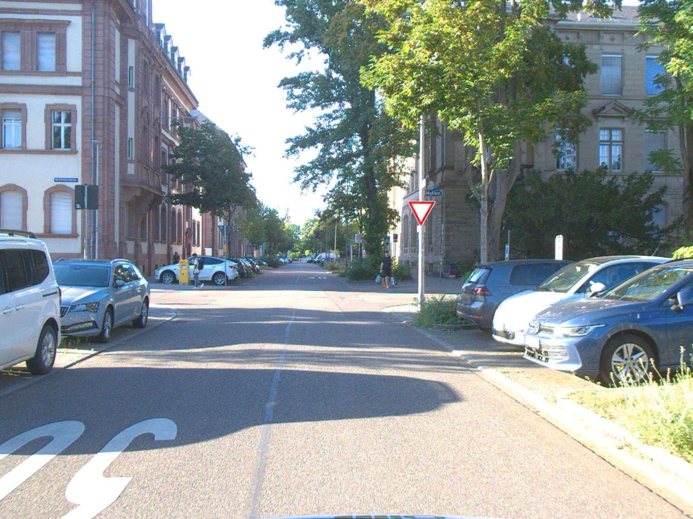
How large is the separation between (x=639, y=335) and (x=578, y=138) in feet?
145

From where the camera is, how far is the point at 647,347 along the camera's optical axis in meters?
8.14

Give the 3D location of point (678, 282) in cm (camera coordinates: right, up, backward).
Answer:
(396, -26, -829)

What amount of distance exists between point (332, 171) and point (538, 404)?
40.8 metres

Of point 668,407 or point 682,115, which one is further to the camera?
point 682,115

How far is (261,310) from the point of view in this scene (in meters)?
20.6

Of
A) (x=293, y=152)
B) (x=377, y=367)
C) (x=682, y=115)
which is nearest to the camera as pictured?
(x=377, y=367)

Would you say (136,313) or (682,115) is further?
(682,115)

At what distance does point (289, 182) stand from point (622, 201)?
20128 millimetres

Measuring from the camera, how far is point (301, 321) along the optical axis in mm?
17080

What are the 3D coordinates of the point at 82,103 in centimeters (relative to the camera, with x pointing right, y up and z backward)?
(-1440, 812, -3815)

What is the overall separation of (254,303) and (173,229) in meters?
37.6

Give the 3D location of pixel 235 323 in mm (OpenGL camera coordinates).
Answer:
(-2626, -1452, -16564)

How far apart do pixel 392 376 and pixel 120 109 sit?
118ft

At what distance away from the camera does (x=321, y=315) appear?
1908cm

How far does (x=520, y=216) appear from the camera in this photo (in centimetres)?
3737

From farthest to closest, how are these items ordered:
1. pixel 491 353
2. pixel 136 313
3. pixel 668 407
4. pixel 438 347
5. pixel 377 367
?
pixel 136 313
pixel 438 347
pixel 491 353
pixel 377 367
pixel 668 407

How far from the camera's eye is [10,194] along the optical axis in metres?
37.8

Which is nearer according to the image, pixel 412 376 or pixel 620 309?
pixel 620 309

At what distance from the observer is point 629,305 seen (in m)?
8.27

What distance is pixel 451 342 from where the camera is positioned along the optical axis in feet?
42.2

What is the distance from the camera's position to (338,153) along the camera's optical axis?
4874 cm

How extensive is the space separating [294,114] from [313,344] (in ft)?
109
